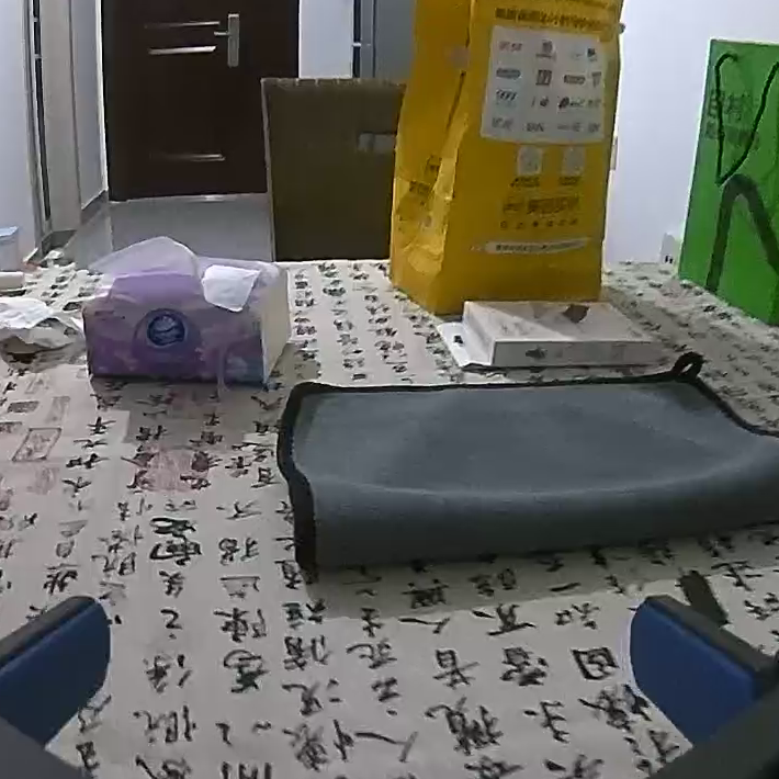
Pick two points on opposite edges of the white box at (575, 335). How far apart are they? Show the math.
Real size ≈ 16.1 cm
Opposite edges: (446, 335), (647, 335)
Apparent size = 647 - 446 = 201 px
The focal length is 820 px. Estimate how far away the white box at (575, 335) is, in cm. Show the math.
Depth = focal length × real size / apparent size = 820 × 16.1 / 201 = 65.7 cm
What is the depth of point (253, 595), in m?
0.361
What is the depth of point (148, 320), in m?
0.549
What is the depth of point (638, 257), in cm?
199.8
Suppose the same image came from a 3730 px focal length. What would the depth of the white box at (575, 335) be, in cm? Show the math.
Depth = focal length × real size / apparent size = 3730 × 16.1 / 201 = 298.8 cm
